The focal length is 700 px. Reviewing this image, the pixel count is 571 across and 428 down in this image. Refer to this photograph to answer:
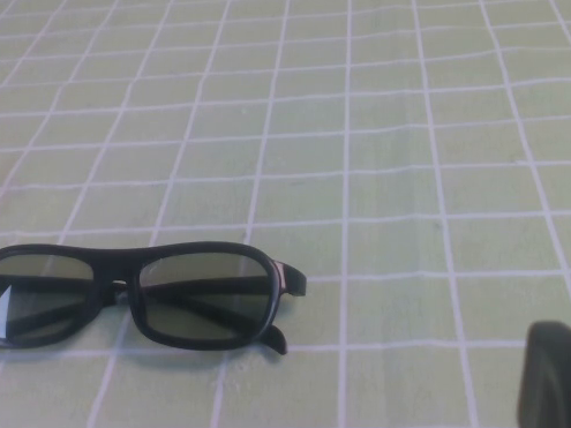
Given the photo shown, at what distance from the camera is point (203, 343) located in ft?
1.02

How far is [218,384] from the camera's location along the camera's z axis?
29.8 centimetres

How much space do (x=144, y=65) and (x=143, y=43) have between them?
44 millimetres

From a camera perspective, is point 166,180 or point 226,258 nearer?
point 226,258

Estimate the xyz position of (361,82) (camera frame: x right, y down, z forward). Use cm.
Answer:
(5.5, -9.4, 50.6)

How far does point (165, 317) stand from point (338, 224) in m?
0.11

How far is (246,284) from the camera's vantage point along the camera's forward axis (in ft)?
1.04

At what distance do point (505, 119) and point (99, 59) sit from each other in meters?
0.33

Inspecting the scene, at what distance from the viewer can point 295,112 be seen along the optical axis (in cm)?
48.1

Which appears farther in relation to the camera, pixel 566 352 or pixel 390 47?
pixel 390 47

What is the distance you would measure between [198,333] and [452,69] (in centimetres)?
29.5

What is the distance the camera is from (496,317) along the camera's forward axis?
1.022 feet

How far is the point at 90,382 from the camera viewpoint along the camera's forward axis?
1.004 feet

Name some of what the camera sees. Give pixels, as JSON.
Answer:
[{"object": "glasses", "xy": [194, 291]}]

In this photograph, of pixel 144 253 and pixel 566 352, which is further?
pixel 144 253

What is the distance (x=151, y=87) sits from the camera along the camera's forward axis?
53.4 cm

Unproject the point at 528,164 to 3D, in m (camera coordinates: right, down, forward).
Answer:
(0.141, -0.029, 0.403)

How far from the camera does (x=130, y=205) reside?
0.41 m
